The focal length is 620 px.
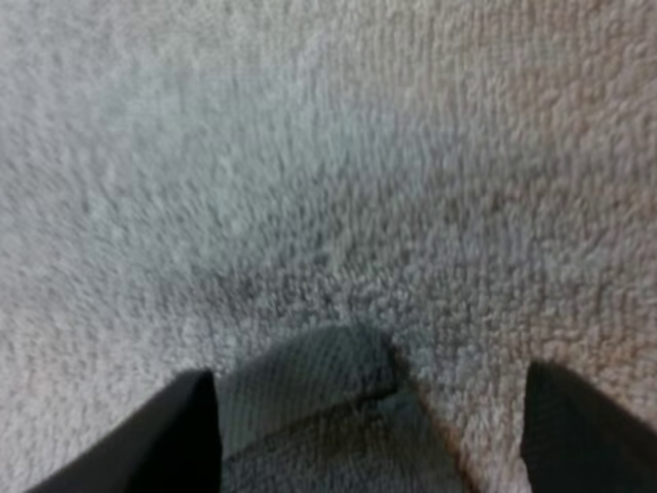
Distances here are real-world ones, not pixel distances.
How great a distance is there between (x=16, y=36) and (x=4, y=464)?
0.404 ft

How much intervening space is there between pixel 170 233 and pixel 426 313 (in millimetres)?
70

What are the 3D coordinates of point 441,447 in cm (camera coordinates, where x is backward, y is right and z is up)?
(-14.1, 2.4, -4.3)

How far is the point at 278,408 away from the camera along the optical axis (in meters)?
0.146

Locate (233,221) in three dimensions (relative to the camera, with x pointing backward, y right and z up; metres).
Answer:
(-0.158, -0.026, 0.009)

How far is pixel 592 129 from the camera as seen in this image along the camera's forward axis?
0.132m

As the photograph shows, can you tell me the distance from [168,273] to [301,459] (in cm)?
5.9

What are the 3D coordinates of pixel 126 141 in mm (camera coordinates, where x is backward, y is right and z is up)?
(-167, -56, 30)

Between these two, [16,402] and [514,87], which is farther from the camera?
[16,402]

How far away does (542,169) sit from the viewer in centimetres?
13.5

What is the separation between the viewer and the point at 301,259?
0.501 ft

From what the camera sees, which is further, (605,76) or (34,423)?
(34,423)

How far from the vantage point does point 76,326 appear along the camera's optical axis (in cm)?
17.4

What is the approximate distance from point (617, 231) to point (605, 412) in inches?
2.07

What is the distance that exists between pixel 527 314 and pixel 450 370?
0.069ft

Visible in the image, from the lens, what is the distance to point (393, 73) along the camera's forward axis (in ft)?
0.474

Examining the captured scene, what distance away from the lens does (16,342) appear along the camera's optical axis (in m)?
0.180

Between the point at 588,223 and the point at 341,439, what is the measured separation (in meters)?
0.071

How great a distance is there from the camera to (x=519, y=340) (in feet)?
0.451

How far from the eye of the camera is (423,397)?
0.472 ft
